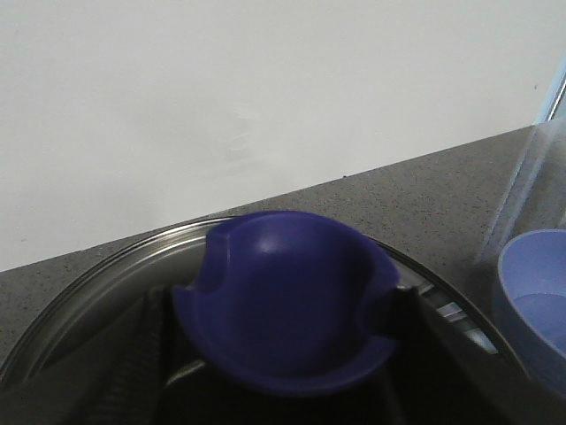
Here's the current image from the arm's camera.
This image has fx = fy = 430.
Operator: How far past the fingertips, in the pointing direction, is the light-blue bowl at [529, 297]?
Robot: approximately 0.199 metres
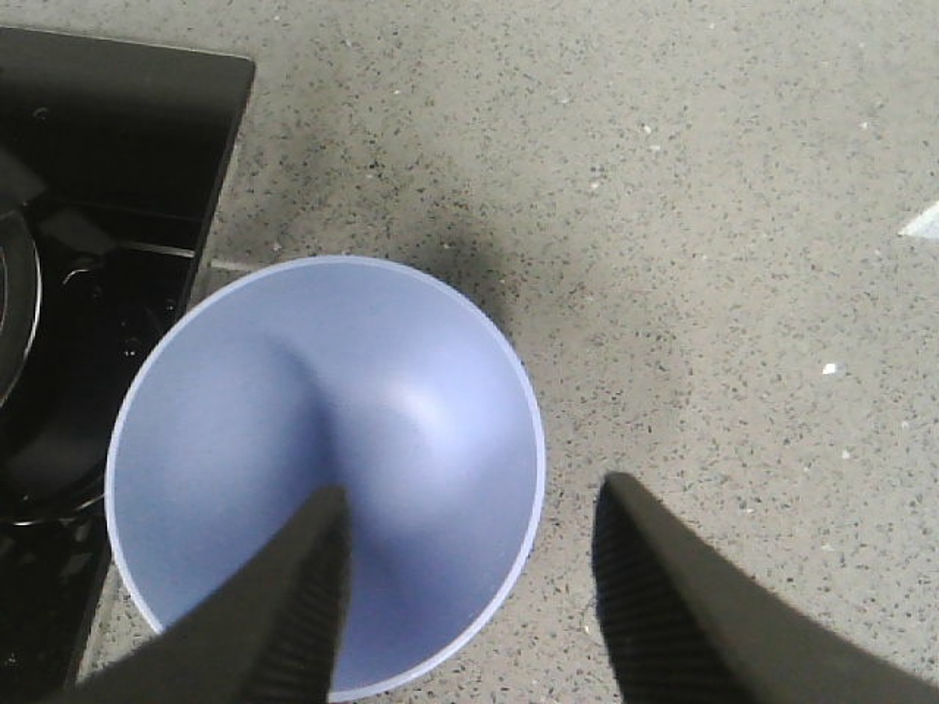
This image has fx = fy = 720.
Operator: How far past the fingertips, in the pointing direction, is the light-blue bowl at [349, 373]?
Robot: approximately 0.187 metres
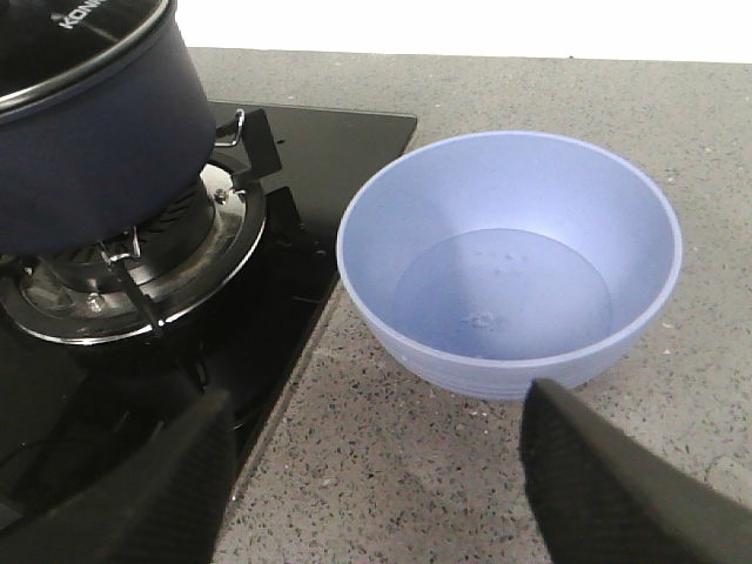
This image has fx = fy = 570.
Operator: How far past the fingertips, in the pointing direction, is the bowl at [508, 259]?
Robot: approximately 0.198 metres
